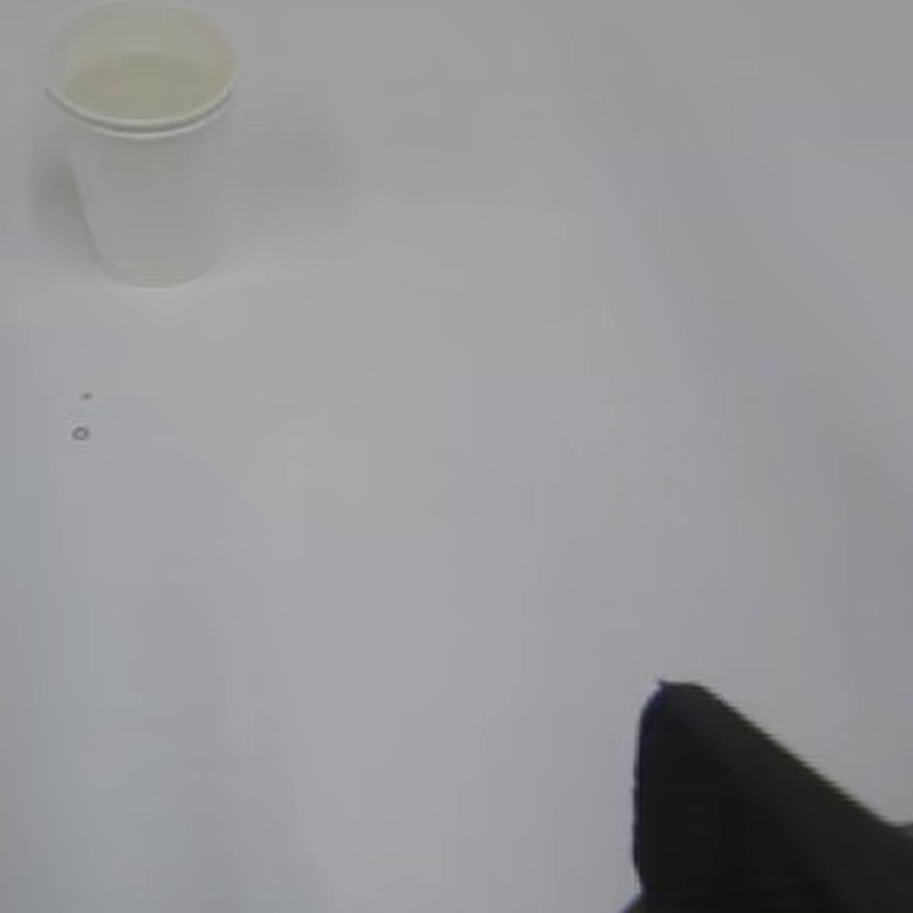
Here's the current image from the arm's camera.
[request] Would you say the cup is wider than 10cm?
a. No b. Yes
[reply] a
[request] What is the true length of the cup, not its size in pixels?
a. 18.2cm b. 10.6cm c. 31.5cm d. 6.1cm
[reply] b
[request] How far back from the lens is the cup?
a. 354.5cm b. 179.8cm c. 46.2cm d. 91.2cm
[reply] c
